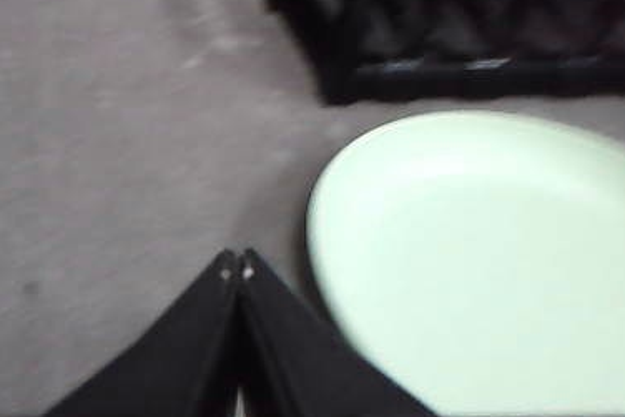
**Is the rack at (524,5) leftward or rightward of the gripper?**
right

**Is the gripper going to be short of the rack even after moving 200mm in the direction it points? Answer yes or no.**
yes

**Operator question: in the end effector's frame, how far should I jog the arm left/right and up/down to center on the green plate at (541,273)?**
123mm right, then 95mm down

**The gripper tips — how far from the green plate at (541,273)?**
226mm

